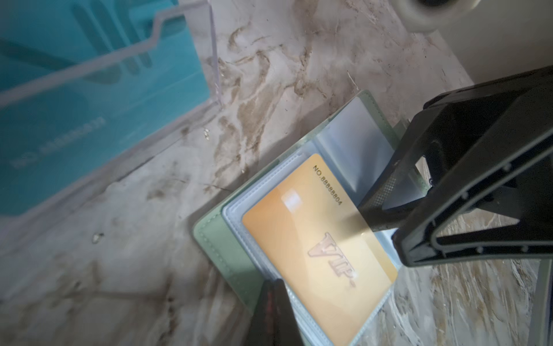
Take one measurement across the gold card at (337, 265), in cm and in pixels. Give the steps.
Actual size ≈ 8.3 cm
Edges: (278, 185), (371, 311)
Size in pixels = √((371 - 278)² + (311 - 185)²) = 157 px
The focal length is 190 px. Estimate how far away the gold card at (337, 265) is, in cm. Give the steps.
Depth = focal length × actual size / size in pixels = 190 × 8.3 / 157 = 10.0 cm
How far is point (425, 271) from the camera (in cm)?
15.9
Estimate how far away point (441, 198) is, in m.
0.08
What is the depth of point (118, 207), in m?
0.08
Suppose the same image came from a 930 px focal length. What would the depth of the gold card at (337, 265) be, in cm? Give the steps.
Depth = focal length × actual size / size in pixels = 930 × 8.3 / 157 = 49.2 cm
